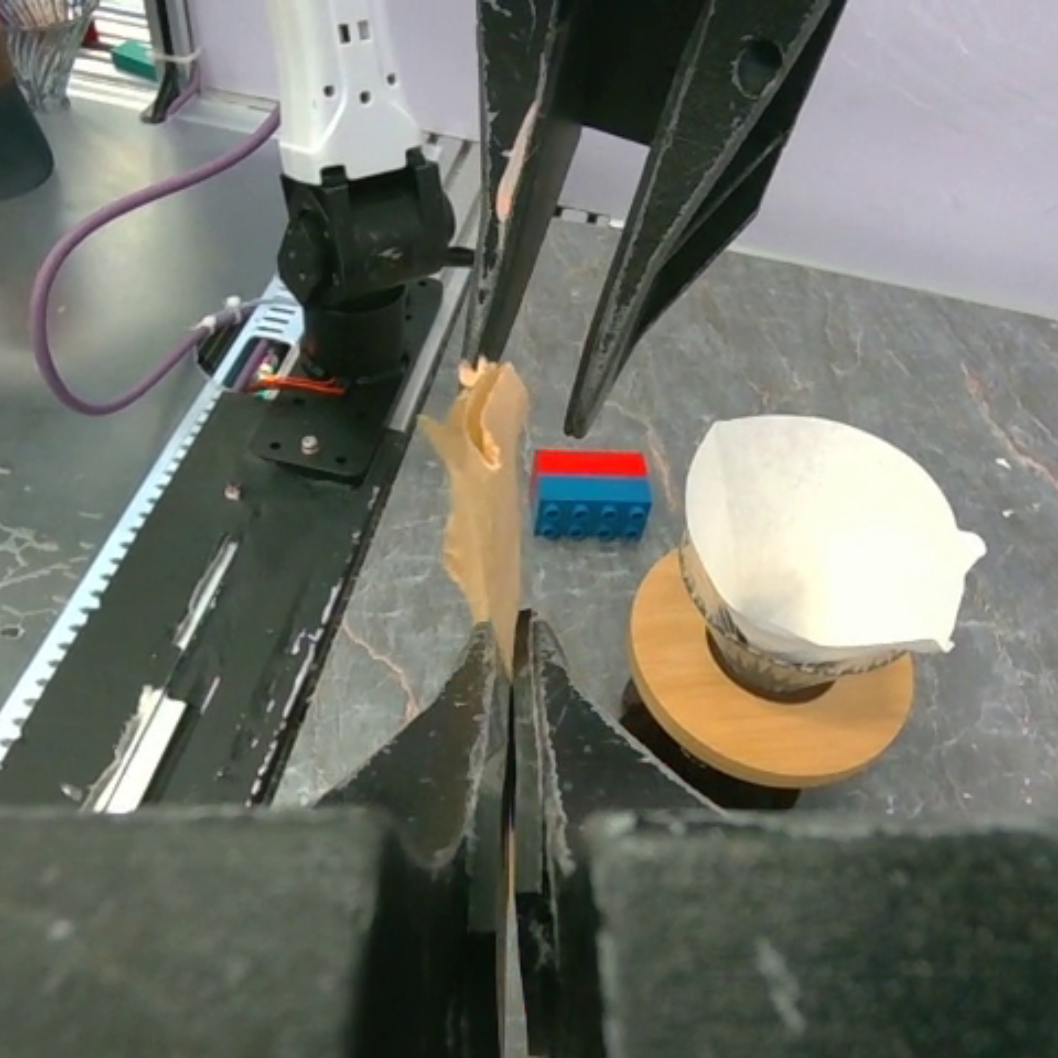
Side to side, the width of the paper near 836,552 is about 10 centimetres.
